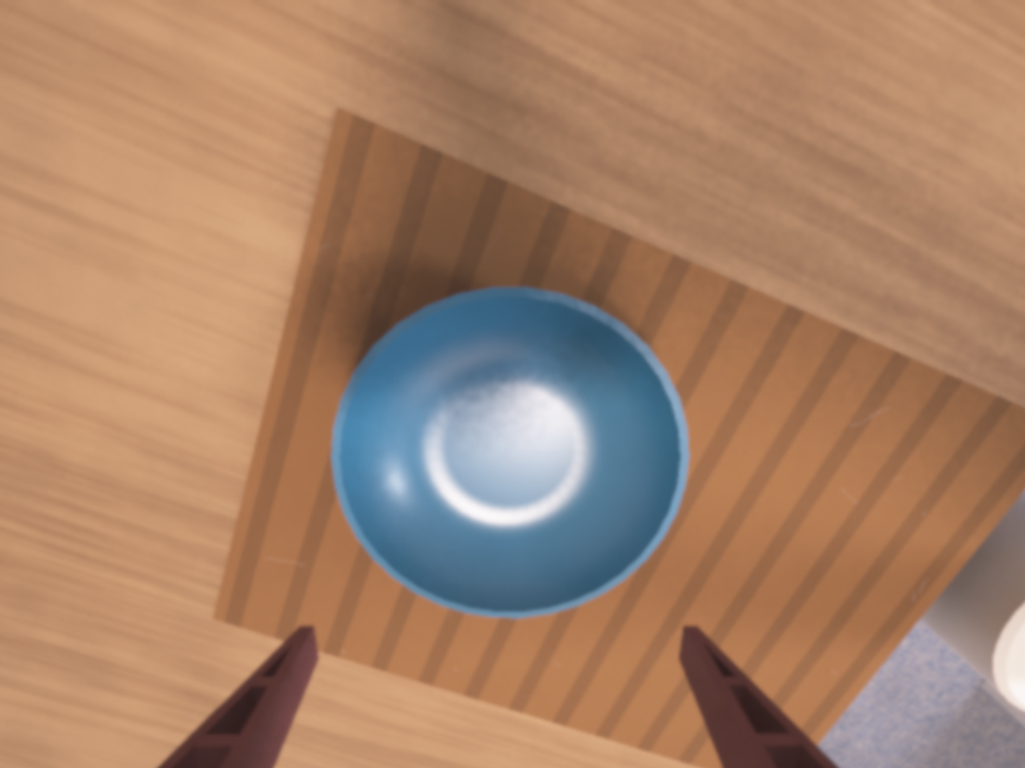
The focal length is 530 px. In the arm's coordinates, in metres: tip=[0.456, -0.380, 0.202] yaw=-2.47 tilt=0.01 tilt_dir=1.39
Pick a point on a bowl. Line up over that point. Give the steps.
Bowl: pixel (510, 452)
Where the gripper would land: (503, 436)
Error right in the image ≈ 0.003 m
Error up in the image ≈ -0.007 m
Image right, in the arm's axes = (cos(yaw), sin(yaw)) = (cos(-2.47), sin(-2.47)) = (-0.783, -0.622)
Image up, in the arm's axes = (-sin(yaw), cos(yaw)) = (0.622, -0.783)
Move = error right · image right + error up · image up = 0.003 · (-0.783, -0.622) + (-0.007) · (0.622, -0.783) = (-0.007, 0.004) m
Target = tip + move = (0.456, -0.380) + (-0.007, 0.004) = (0.449, -0.376) m
Distance to move = √((-0.007)² + 0.004²) = 0.008 m
Lined up before the move (within 0.02 m)? 0.008 < 0.02, so yes
